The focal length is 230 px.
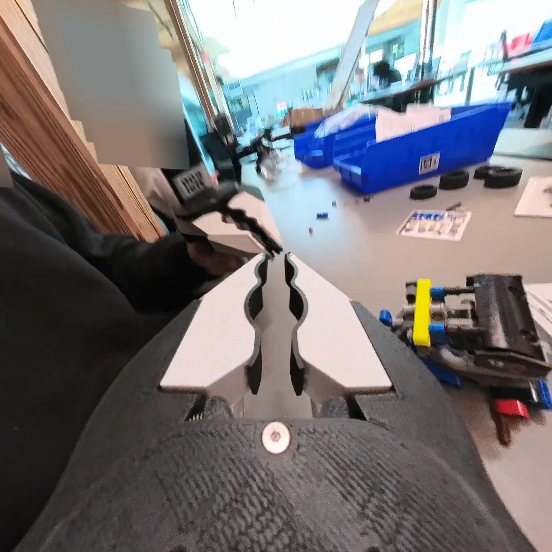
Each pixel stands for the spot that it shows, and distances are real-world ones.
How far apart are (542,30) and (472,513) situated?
20.278ft

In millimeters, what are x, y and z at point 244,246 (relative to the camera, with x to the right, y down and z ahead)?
(-25, -23, 179)

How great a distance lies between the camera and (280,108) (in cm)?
458.5

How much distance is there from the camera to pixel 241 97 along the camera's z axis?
470.4cm

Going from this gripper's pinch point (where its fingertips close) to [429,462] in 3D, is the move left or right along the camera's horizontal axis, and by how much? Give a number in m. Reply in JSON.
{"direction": "right", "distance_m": 0.031}

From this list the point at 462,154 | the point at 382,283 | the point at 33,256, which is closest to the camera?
the point at 33,256

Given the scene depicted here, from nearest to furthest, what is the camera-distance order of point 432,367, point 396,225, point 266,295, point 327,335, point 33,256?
point 327,335
point 432,367
point 33,256
point 266,295
point 396,225

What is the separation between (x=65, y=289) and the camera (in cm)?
21.9

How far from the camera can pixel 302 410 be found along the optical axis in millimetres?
184

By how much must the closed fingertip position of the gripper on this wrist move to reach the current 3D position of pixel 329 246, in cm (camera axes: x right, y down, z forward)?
(8.7, -3.4, 22.5)

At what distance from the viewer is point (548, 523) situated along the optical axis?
4.41 inches

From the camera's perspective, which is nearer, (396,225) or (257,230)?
(257,230)

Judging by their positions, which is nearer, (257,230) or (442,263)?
(257,230)

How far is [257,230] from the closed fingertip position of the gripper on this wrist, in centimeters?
4.4

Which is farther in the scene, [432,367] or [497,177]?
[497,177]

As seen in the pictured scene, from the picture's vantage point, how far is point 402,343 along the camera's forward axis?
0.249ft

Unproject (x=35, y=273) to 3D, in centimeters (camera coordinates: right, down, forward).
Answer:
(-20.8, -0.2, 20.1)

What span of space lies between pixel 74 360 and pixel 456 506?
0.814 feet

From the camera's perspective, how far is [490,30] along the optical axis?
3.50 m

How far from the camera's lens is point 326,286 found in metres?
0.10

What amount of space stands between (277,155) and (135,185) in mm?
514

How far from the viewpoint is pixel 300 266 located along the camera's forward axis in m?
0.12

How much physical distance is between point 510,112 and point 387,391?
210.40 inches

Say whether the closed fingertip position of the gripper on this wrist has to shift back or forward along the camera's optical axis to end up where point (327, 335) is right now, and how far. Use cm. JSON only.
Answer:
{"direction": "back", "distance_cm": 7.4}

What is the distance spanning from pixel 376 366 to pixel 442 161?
58.7cm

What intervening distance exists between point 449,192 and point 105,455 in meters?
0.55

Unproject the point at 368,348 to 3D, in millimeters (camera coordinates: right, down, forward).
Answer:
(30, 23, 74)
